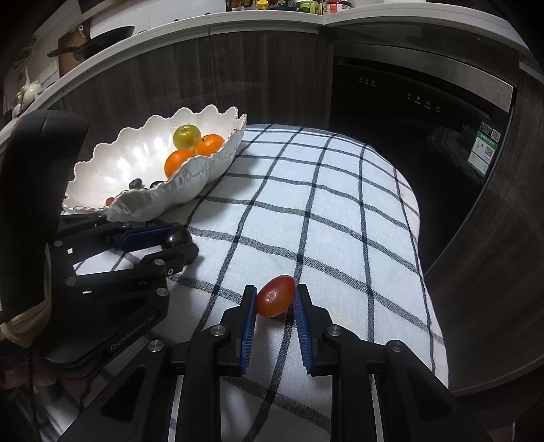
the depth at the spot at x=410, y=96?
300 millimetres, roughly.
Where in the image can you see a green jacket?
No green jacket in view, so I can't say.
